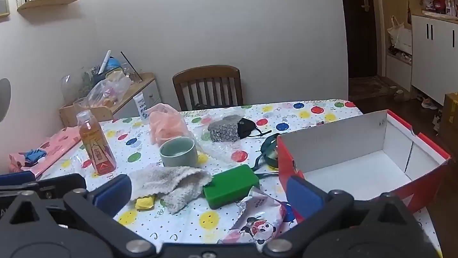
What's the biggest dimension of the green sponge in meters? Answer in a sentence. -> From one end to the other, the green sponge is roughly 0.107 meters.
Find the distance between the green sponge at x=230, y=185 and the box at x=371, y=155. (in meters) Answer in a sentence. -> The direct distance between the green sponge at x=230, y=185 and the box at x=371, y=155 works out to 0.328 meters.
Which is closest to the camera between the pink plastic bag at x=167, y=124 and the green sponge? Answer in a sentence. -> From the camera's viewpoint, the closer of the pink plastic bag at x=167, y=124 and the green sponge is the green sponge.
